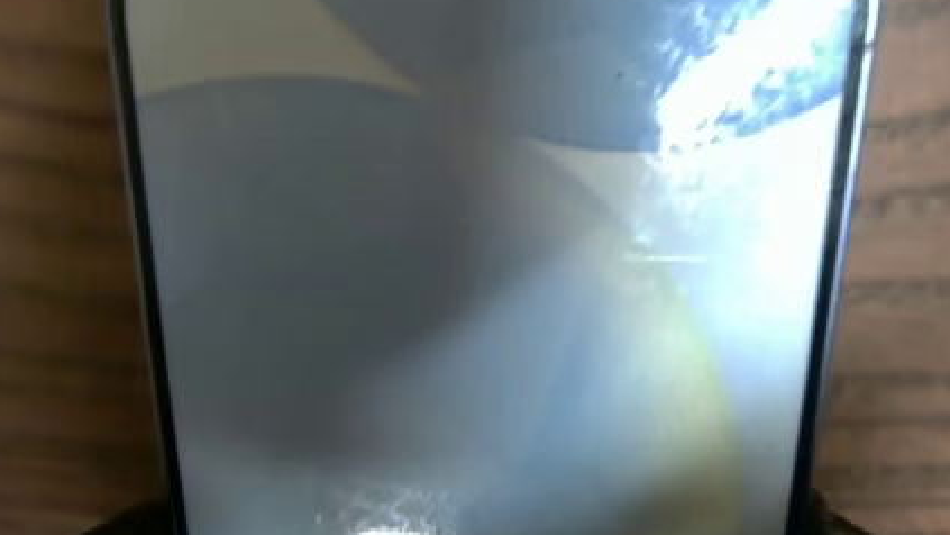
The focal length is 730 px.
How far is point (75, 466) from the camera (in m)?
0.094
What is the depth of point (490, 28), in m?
0.070
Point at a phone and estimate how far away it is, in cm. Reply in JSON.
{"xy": [495, 115], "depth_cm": 7.2}
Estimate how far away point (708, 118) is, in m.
0.072
